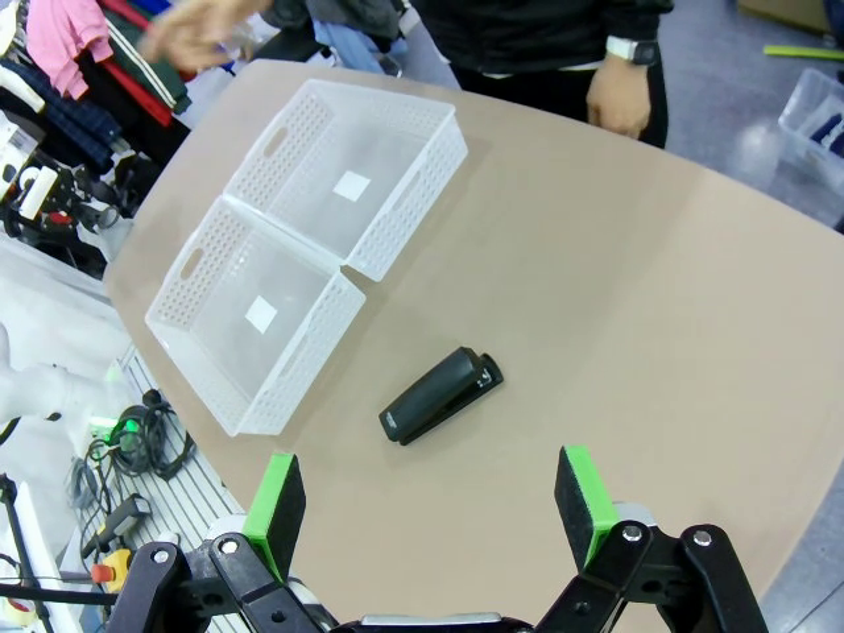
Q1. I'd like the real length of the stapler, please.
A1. Roughly 12.1 centimetres.

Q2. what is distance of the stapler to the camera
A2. Roughly 42.2 centimetres.

